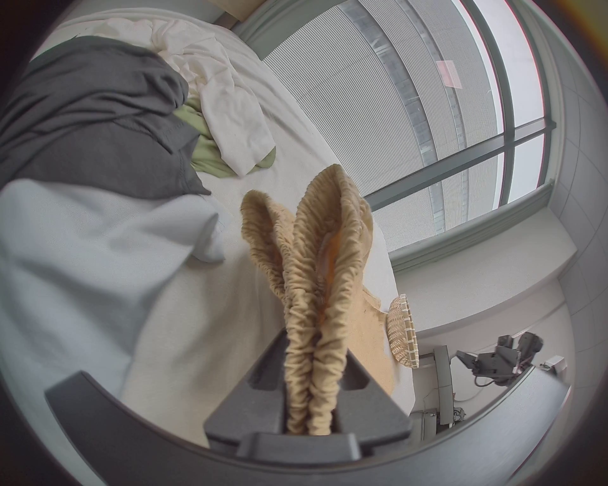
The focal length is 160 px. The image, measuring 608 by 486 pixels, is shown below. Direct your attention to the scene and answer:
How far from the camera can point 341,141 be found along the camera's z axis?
40.84 inches

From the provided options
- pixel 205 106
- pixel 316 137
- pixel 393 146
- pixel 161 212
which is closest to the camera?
pixel 161 212

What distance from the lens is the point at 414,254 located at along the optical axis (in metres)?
1.613

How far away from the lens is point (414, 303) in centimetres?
160.2

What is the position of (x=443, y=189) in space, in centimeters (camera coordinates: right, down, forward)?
(127.0, -48.9, 116.2)

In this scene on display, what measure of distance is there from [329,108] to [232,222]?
1.133 metres

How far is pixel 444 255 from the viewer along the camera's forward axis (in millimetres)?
1563

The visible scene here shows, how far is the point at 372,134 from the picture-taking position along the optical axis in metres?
0.981

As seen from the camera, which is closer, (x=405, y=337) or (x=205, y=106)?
(x=205, y=106)

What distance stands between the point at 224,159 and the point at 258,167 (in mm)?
72

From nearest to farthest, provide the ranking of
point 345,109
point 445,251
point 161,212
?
point 161,212 < point 345,109 < point 445,251

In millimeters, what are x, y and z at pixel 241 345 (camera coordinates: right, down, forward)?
(-53, 87, 120)

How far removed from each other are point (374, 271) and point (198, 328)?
0.613 meters

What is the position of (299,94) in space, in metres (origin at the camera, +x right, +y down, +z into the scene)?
(-0.025, -0.928, 0.802)

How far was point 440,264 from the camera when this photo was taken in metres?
1.599

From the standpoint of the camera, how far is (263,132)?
22.0 centimetres

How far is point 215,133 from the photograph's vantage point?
0.471ft

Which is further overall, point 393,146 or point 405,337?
point 393,146

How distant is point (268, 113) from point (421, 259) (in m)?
2.048

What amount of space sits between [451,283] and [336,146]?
6.162 feet

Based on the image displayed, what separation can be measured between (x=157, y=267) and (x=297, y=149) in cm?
40.1

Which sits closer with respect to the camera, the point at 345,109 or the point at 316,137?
the point at 316,137

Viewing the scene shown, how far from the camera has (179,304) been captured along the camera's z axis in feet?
0.309
